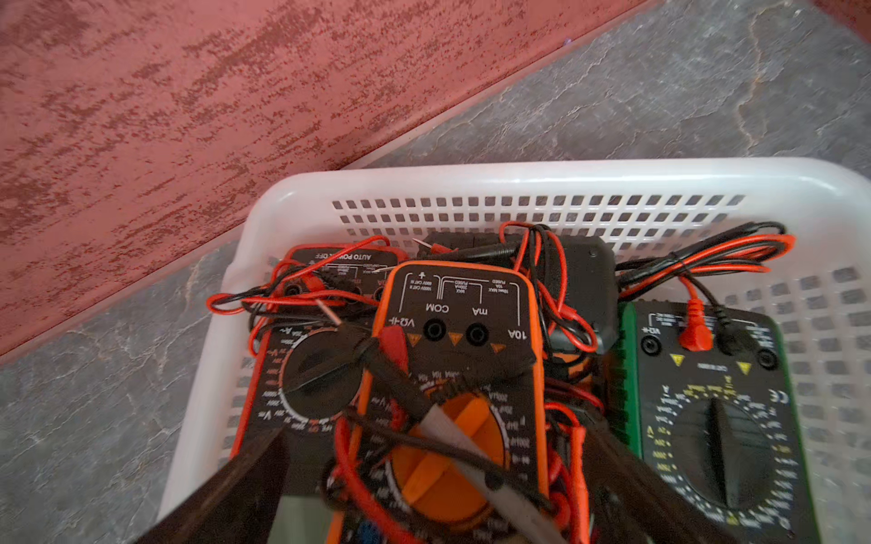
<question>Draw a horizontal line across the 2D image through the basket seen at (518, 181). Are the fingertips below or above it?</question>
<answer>Below</answer>
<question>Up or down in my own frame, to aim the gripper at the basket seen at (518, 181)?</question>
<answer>Up</answer>
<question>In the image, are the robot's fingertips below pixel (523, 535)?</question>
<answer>No</answer>
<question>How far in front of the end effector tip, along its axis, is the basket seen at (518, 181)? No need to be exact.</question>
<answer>12 centimetres</answer>
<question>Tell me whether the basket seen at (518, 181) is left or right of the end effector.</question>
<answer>Right</answer>
